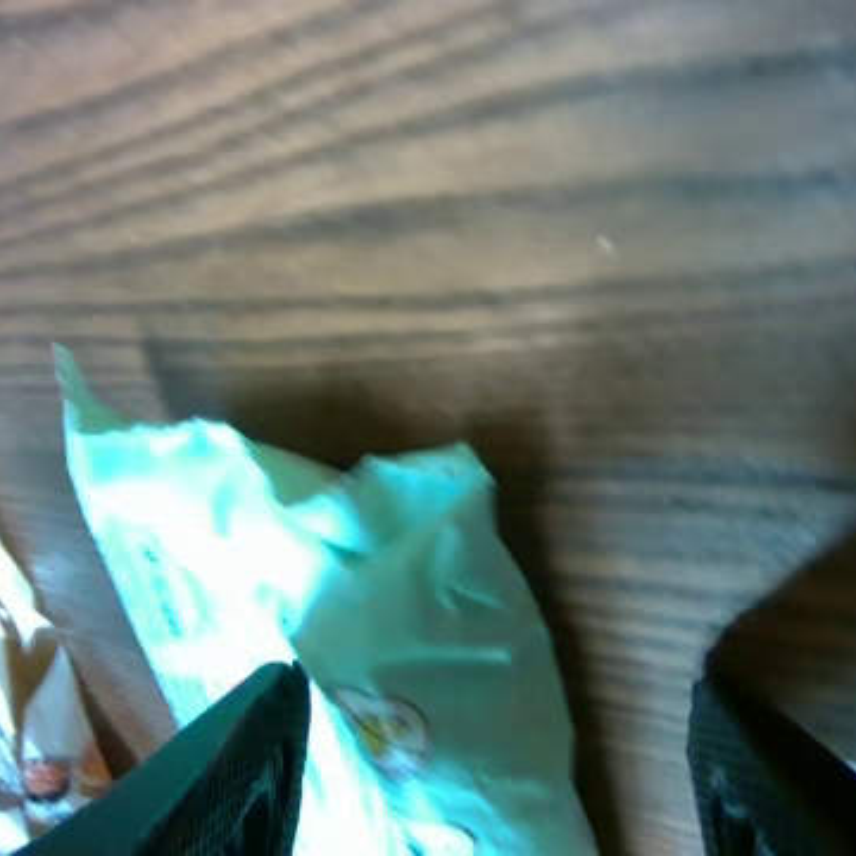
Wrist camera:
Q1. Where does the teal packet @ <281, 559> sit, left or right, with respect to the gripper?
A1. left

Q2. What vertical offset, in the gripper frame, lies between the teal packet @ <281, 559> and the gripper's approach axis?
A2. 17 millimetres up

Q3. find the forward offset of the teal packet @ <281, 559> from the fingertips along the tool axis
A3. 7 millimetres

